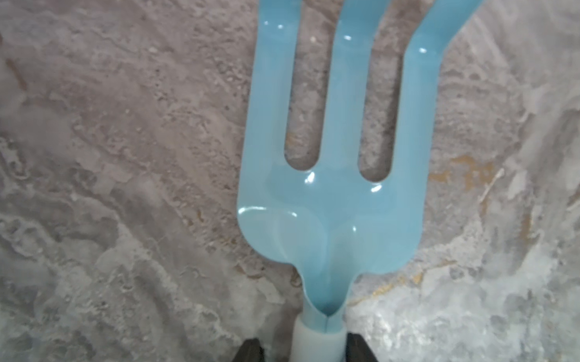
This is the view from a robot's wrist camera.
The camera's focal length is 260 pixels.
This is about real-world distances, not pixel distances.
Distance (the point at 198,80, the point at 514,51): 115 mm
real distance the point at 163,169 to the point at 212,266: 36 mm
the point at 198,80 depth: 93 mm
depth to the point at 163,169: 93 mm
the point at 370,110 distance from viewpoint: 95 mm
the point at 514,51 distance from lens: 96 mm
